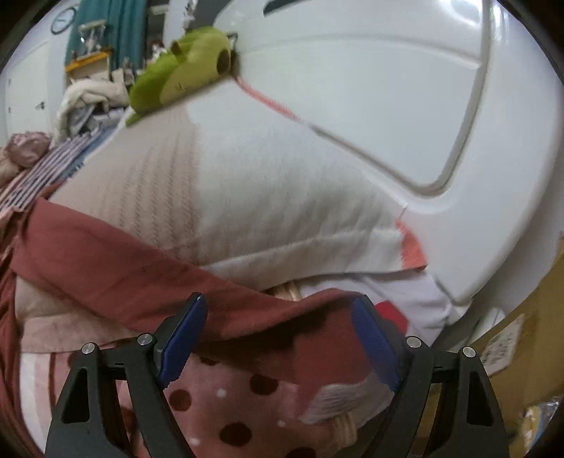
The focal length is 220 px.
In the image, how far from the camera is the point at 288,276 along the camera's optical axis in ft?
0.47

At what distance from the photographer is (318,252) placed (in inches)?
5.60

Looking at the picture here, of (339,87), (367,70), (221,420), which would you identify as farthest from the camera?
(339,87)

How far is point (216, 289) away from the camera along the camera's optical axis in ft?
0.41

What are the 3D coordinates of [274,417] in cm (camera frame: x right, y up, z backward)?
(-0.2, -11.4, -10.4)

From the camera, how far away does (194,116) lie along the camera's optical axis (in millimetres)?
353

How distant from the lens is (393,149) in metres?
0.19

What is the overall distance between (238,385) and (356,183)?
0.543ft

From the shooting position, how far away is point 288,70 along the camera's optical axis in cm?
30.5

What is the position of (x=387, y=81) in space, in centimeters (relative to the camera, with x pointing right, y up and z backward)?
(11.9, 17.2, -16.6)

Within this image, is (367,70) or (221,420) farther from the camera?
(367,70)

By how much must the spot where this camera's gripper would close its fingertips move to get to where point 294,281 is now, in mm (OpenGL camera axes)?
(11, 7, -23)

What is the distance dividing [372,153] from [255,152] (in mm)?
144

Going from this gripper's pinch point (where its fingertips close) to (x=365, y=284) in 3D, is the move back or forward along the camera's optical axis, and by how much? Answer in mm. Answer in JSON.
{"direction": "forward", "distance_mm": 32}

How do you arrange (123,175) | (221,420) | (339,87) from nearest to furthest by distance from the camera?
1. (221,420)
2. (123,175)
3. (339,87)

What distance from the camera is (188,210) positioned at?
0.12m

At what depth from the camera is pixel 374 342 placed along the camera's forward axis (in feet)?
0.26

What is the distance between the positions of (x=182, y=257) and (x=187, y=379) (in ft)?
0.28

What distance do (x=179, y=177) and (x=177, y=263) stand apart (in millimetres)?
53

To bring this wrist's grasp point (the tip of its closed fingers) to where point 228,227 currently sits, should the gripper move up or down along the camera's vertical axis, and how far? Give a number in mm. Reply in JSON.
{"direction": "up", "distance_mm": 44}

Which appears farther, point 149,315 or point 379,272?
point 379,272

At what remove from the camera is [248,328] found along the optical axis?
0.394 ft

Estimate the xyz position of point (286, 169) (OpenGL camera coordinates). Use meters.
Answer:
(0.006, 0.046, -0.137)

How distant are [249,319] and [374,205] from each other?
0.393 feet

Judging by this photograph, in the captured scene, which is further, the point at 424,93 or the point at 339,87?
the point at 339,87

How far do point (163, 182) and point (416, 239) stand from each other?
215 millimetres

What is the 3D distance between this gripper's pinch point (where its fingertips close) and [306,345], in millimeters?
40
